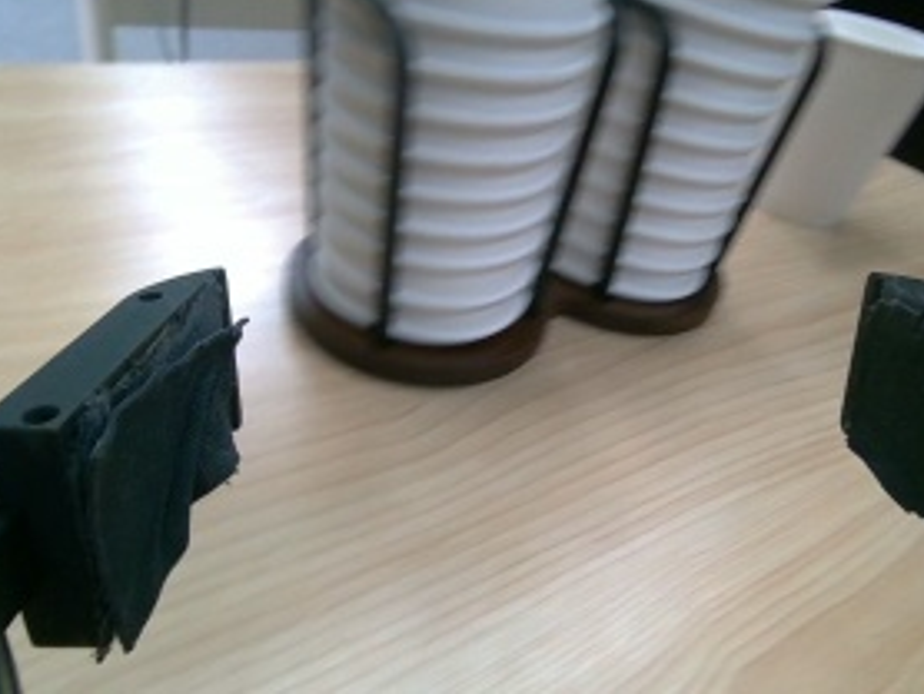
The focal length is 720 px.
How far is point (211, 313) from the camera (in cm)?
9.2
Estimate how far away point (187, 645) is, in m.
0.170
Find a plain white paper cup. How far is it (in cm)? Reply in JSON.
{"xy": [885, 61], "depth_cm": 36.8}
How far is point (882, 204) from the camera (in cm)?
48.8
